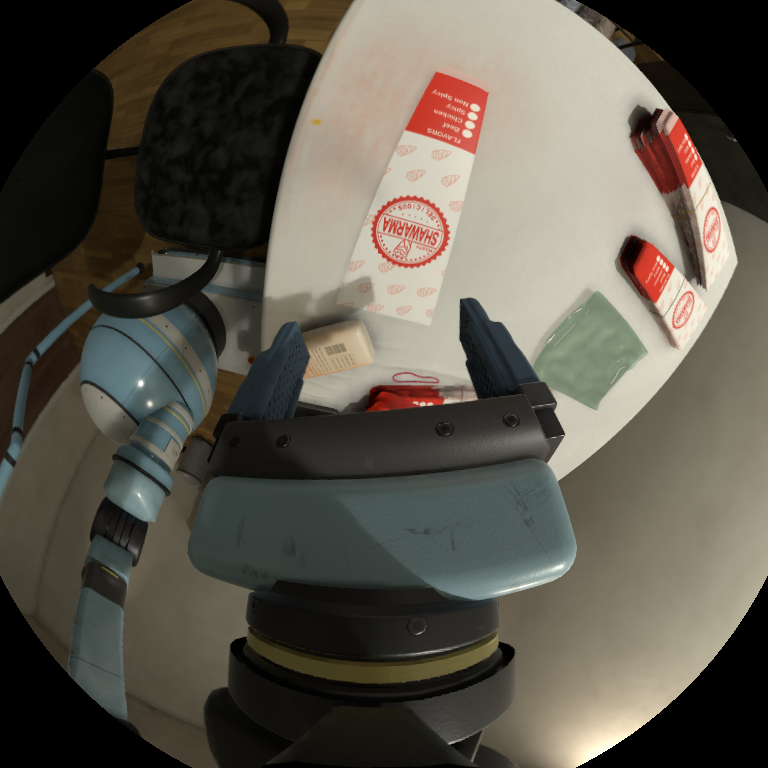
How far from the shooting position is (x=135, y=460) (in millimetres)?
372

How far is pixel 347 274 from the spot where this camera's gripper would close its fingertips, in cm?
13.0

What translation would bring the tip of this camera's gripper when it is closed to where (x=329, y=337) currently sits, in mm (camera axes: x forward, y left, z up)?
(118, 55, 16)

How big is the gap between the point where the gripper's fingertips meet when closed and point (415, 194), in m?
0.148

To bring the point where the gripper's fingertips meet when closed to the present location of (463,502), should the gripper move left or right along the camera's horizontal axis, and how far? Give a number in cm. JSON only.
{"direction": "right", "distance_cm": 1.9}

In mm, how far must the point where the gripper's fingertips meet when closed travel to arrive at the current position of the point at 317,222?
149

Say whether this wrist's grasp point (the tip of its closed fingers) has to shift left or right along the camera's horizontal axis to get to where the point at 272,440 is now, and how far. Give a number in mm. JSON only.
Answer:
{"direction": "left", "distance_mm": 29}

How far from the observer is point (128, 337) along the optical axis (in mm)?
417

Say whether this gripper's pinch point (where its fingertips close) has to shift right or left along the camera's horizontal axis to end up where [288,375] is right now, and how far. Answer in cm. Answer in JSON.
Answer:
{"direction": "left", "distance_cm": 4.7}

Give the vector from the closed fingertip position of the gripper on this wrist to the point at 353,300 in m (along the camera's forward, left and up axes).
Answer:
(0.117, 0.030, 0.057)

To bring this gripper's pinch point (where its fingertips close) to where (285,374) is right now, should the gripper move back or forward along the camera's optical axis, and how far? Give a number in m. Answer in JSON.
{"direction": "back", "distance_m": 0.026}

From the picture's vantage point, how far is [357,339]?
267mm

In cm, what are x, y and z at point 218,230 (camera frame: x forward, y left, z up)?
(40.2, 35.1, 32.6)

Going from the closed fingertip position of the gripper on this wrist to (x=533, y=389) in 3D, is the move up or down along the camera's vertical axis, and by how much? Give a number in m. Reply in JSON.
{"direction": "down", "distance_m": 0.035}

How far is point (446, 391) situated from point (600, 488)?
109.4 cm

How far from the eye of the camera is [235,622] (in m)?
1.067

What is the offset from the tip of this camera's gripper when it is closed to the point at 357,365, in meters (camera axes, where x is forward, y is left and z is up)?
(0.145, 0.028, -0.012)

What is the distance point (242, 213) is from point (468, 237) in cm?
45.1

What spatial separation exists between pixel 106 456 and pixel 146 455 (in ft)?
7.965

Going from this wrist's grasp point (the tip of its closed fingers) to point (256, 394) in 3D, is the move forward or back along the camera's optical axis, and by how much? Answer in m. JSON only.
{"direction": "back", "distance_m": 0.050}
